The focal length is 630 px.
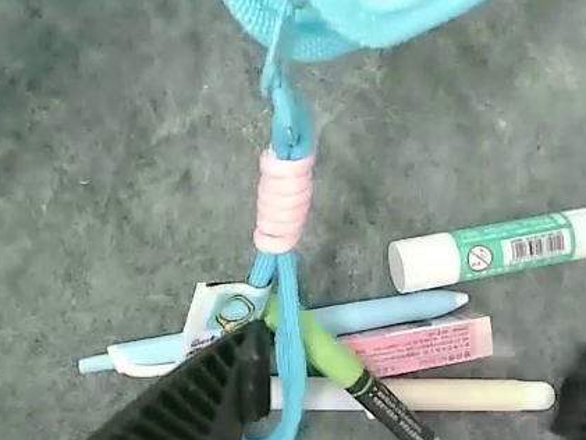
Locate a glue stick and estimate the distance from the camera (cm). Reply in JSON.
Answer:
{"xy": [496, 248], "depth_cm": 23.2}

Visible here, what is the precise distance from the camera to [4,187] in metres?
0.226

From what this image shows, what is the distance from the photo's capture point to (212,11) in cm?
23.2

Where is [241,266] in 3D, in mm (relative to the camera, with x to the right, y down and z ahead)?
(-19, 17, 235)

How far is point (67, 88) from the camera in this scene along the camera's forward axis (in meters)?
0.228

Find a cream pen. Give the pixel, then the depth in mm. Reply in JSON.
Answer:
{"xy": [454, 394], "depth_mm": 235}

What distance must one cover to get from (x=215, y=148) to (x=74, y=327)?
0.269ft

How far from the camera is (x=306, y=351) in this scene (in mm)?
222

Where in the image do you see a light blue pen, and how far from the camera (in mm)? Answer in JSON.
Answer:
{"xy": [329, 319], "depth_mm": 231}

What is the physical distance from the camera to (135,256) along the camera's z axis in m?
0.231

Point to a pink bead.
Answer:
(284,201)

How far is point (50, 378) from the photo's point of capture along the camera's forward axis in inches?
8.99

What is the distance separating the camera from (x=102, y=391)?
0.755 feet

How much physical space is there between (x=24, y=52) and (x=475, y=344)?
0.637ft

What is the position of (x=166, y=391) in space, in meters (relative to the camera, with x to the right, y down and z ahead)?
(-0.021, 0.029, 0.107)

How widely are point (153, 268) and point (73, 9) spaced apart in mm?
95

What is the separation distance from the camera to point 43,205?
0.228m

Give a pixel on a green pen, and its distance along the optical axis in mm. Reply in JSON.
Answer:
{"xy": [391, 418], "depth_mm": 230}

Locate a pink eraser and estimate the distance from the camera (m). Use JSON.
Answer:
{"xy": [419, 346], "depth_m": 0.230}

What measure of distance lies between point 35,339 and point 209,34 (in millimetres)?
126
